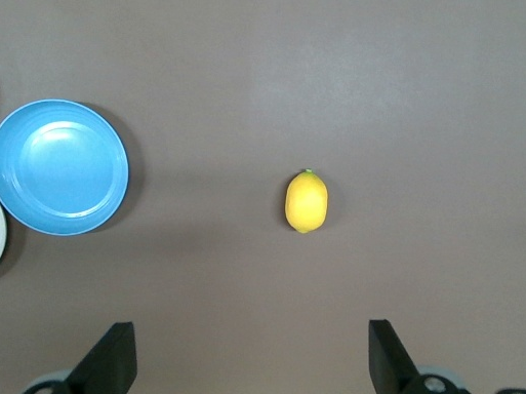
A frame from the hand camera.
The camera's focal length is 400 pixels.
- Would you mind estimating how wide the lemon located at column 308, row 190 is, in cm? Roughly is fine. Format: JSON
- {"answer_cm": 6}
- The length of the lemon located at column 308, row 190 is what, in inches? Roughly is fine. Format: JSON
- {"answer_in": 4}
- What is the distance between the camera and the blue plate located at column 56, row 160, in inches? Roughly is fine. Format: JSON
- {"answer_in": 23}
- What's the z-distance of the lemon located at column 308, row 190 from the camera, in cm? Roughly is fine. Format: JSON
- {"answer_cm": 56}
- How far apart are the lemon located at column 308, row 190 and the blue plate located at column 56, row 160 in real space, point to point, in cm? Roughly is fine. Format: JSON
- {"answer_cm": 37}
